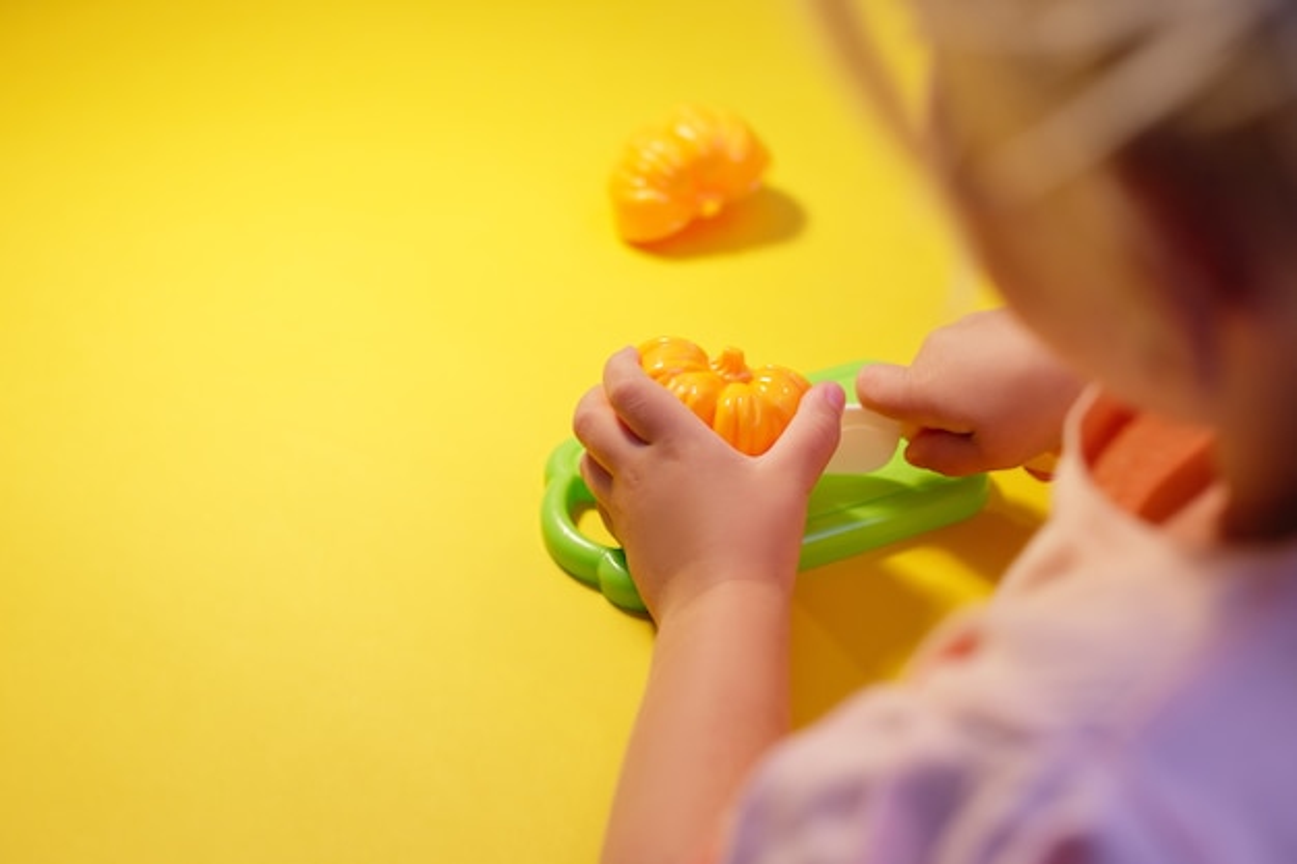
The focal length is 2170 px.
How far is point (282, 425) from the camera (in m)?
0.699
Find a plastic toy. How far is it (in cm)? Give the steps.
Location: (827, 512)
Endpoints: (541, 533), (985, 483)
Apparent size = √((985 − 541)² + (533 − 483)²) = 447 px
True size ≈ 13.4 cm
Depth = focal length × true size / apparent size = 2170 × 13.4 / 447 = 65.1 cm
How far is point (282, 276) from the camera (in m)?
0.766
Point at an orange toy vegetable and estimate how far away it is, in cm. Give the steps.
Location: (728, 390)
Endpoints: (641, 349), (790, 419)
Apparent size = √((790 − 641)² + (419 − 349)²) = 165 px
True size ≈ 4.8 cm
Depth = focal length × true size / apparent size = 2170 × 4.8 / 165 = 63.1 cm
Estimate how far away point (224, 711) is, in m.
0.612
